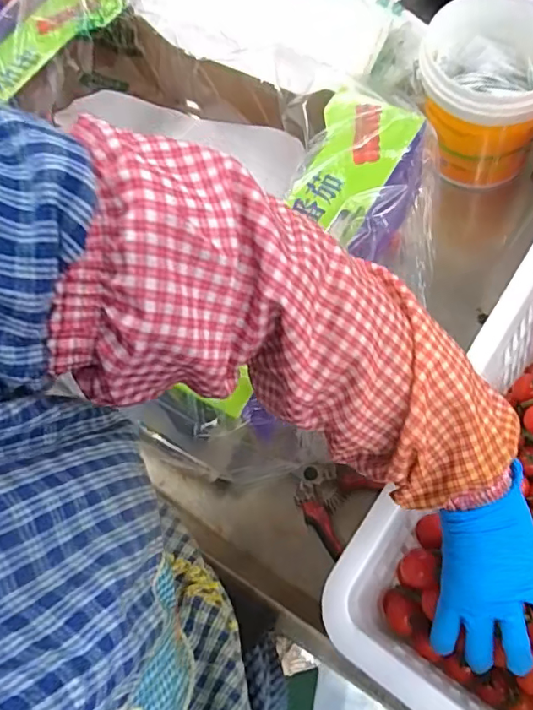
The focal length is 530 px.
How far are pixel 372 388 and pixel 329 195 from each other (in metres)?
0.208

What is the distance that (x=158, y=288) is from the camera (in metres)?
0.200

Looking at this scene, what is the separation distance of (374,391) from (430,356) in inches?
1.43

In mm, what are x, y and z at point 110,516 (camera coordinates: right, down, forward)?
(-57, 63, 218)

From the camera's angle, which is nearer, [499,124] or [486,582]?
[486,582]

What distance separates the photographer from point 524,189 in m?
0.711

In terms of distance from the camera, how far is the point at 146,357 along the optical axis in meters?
0.215

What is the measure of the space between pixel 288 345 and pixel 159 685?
0.154 m

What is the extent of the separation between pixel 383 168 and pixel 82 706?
0.388 metres

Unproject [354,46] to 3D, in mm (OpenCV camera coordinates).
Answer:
(130, -425, 727)

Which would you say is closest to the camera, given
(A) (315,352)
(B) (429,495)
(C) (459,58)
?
(A) (315,352)

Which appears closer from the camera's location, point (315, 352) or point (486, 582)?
point (315, 352)

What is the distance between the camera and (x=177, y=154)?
22.6 centimetres

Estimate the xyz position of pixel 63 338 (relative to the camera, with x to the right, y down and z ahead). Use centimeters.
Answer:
(-7.0, -0.6, 21.2)

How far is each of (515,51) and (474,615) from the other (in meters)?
0.636

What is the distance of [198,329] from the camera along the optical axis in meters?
0.219

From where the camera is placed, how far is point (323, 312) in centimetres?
25.2

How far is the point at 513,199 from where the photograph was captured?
28.31 inches

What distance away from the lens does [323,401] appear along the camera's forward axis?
0.909ft

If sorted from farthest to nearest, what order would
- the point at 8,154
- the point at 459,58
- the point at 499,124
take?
1. the point at 459,58
2. the point at 499,124
3. the point at 8,154

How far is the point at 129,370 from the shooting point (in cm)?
21.5

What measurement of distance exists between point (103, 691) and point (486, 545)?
0.839 feet
